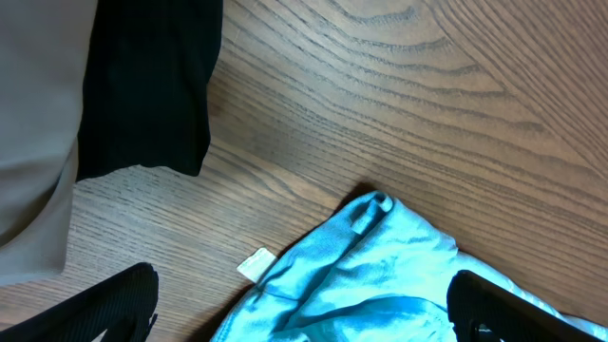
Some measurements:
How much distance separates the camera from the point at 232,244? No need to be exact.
21 cm

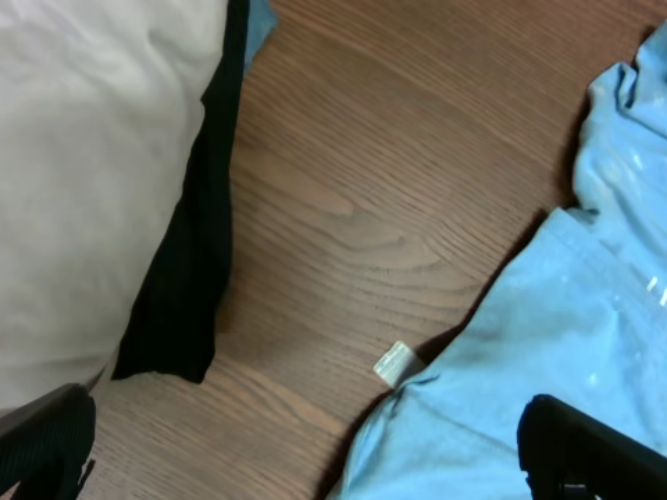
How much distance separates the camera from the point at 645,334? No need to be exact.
32 cm

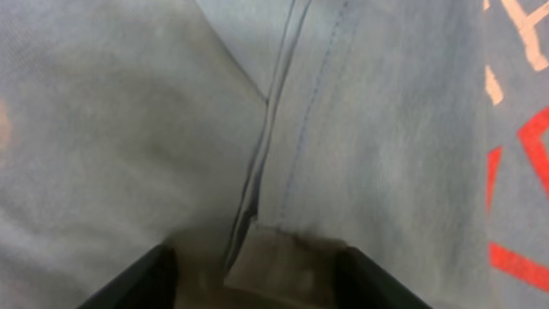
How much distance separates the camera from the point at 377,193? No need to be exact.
11 cm

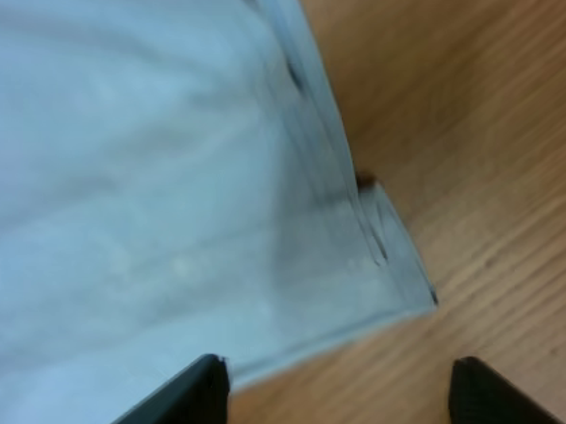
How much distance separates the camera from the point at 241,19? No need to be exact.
19 cm

